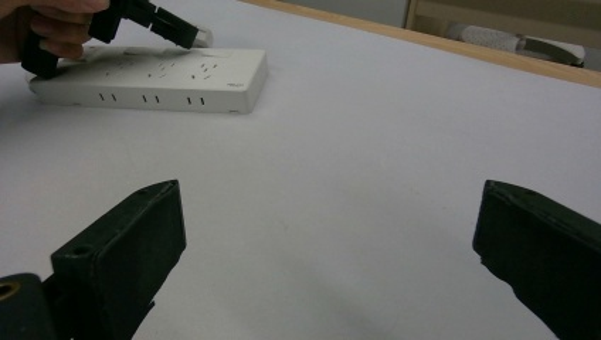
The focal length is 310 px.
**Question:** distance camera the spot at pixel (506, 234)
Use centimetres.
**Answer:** about 7.9 cm

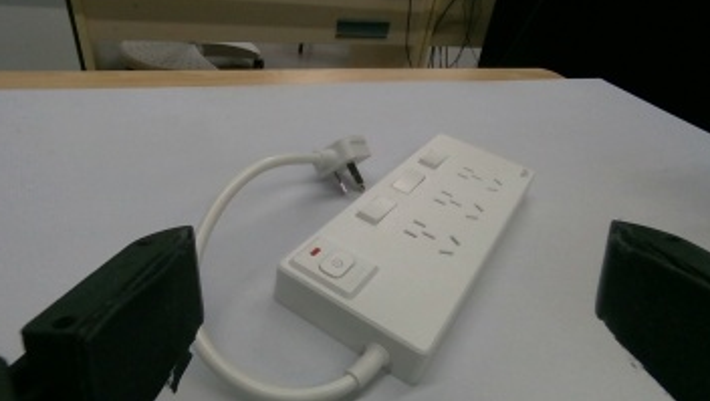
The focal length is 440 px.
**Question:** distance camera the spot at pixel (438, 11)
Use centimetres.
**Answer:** about 166.0 cm

